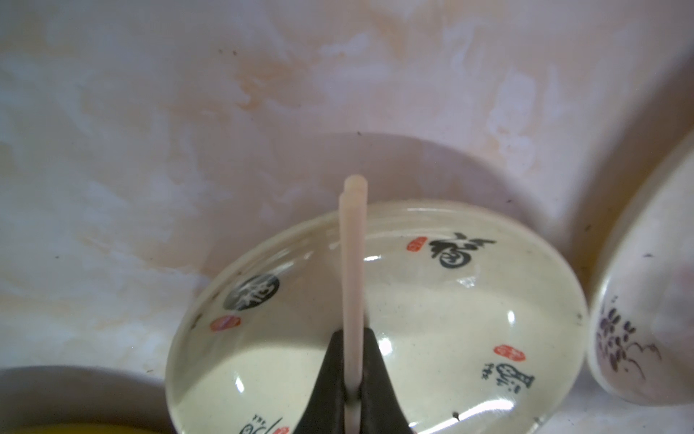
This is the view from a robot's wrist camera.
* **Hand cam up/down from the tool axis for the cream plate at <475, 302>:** up
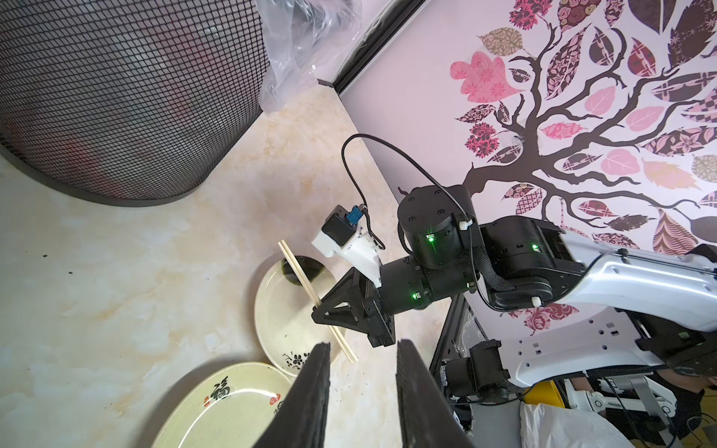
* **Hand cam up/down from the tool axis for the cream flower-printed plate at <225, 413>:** down
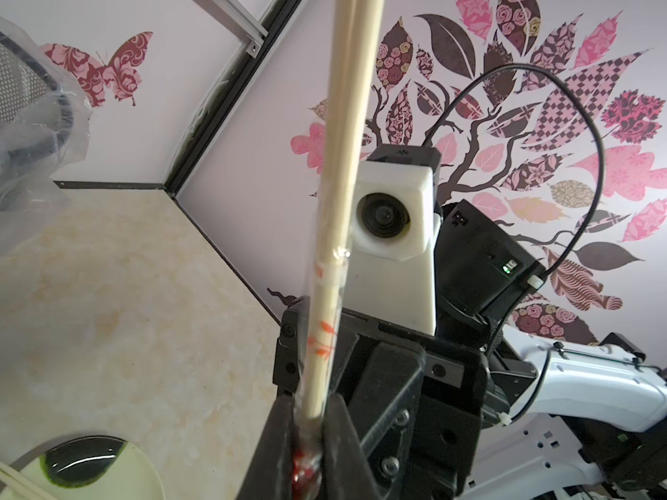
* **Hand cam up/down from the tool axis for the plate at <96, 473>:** down
